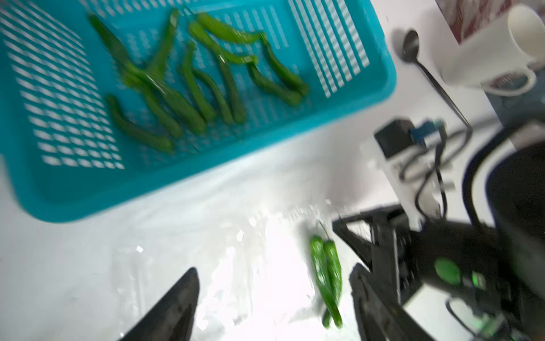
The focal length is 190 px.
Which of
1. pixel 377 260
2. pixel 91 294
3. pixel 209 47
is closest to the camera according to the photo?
pixel 377 260

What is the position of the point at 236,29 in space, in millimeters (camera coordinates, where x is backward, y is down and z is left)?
(-285, -193, 52)

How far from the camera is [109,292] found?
0.215 m

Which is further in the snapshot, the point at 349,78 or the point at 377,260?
the point at 349,78

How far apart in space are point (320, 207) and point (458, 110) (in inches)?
12.95

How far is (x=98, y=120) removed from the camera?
209 mm

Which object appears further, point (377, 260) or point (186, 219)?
point (186, 219)

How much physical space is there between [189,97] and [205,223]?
159 millimetres

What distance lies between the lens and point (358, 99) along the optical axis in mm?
191

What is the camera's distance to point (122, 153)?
225 millimetres

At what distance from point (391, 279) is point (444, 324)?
273 millimetres

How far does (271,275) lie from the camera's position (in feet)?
0.831

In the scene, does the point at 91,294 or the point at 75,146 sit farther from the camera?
the point at 91,294

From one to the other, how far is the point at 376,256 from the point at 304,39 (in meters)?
0.287

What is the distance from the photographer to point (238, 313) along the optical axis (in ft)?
0.787

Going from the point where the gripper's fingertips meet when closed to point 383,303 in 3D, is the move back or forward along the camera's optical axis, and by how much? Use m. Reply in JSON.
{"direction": "back", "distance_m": 0.026}

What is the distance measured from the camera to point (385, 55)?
206mm

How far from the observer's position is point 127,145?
0.233 metres

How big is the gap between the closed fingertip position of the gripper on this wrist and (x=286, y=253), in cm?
17.7

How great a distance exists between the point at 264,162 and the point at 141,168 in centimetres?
15.5

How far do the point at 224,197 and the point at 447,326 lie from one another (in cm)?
39.6

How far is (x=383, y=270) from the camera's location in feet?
0.524

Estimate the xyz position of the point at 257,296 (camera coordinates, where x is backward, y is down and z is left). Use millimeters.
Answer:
(-247, 156, 18)

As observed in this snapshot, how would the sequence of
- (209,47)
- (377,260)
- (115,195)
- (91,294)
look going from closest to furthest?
(115,195) → (377,260) → (91,294) → (209,47)

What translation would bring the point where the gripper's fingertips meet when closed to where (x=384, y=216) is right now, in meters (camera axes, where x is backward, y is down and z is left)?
(-0.083, -0.008, -0.106)

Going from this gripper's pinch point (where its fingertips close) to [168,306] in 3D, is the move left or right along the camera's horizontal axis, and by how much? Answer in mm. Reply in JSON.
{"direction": "left", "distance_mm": 38}

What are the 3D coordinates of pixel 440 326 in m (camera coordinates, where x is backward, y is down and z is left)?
(-0.297, 0.233, -0.264)
